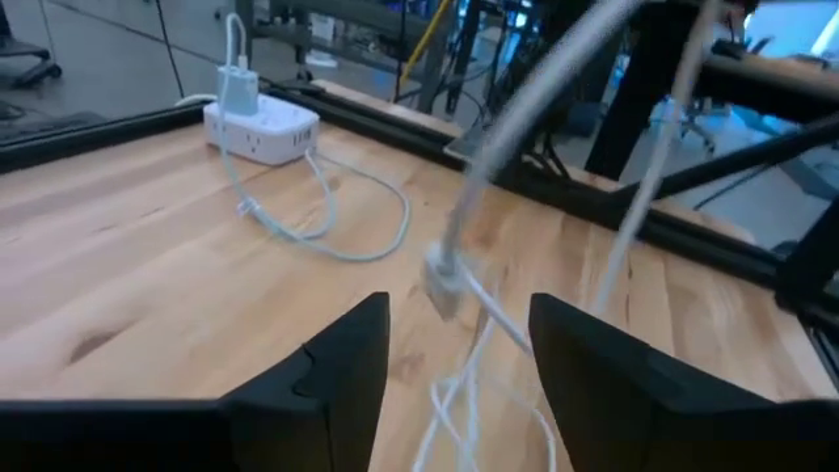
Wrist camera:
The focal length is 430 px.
I need the offset from my fingertips to the white power strip at (x=272, y=135) along my own left/right, up/down and forward/back axes. [cm] Number only. Use signs: + is right and down and forward. -> -17.6, -0.4, 37.6
